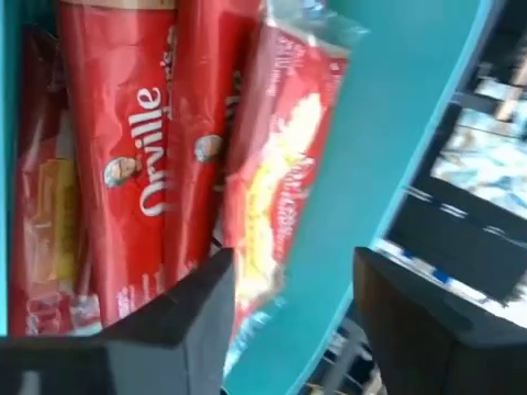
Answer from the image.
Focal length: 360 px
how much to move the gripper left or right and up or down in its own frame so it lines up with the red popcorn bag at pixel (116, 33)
53 mm to the left, then 65 mm up

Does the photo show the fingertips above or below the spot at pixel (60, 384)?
Above

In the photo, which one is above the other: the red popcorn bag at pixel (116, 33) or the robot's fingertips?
The red popcorn bag at pixel (116, 33)

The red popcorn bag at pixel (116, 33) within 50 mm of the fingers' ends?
No

